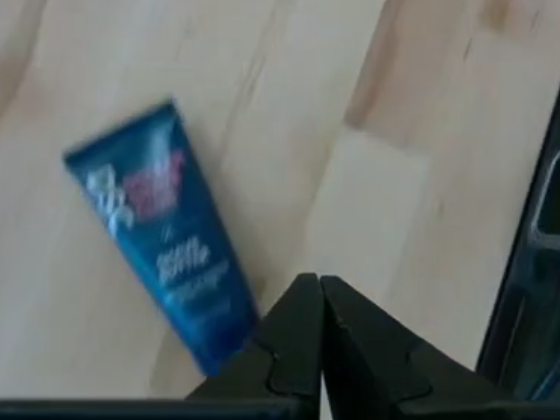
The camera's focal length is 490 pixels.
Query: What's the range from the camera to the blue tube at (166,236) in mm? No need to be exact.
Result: approximately 166 millimeters
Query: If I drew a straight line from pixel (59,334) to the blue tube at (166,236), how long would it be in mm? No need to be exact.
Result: approximately 55 millimeters
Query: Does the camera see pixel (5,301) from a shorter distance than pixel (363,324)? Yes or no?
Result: no
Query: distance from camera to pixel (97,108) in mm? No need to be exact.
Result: approximately 180 millimeters
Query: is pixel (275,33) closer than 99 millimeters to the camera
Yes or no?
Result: no
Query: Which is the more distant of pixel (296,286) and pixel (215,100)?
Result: pixel (215,100)
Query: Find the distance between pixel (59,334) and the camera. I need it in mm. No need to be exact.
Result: approximately 173 millimeters
